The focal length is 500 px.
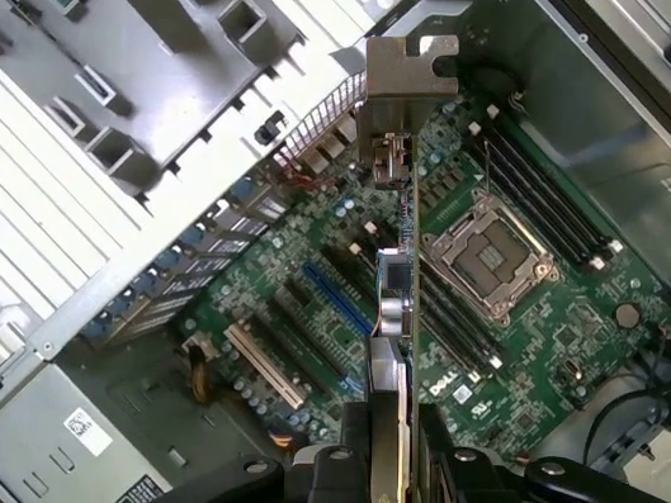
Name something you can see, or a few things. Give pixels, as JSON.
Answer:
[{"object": "gpu", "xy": [395, 316]}]

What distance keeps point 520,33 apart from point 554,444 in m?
0.32

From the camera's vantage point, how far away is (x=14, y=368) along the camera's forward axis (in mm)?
274

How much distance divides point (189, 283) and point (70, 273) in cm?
15.1

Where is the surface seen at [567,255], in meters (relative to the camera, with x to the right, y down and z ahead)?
(0.190, 0.003, 0.402)

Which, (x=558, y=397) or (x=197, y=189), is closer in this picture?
(x=197, y=189)

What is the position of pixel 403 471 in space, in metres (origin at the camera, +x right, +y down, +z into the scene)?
(0.020, 0.063, 0.141)

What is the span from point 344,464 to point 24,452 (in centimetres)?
24.8

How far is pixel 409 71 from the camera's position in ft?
0.46

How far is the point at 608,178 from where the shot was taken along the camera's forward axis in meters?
0.36

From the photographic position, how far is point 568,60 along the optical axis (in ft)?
0.92

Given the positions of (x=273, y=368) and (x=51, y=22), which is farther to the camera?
(x=51, y=22)

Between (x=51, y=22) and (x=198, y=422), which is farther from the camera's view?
(x=51, y=22)

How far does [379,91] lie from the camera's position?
0.14 metres

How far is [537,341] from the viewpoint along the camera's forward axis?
0.41 m

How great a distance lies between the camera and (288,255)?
0.41 metres

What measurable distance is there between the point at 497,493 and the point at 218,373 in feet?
1.16

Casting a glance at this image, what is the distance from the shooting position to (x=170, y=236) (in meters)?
0.27
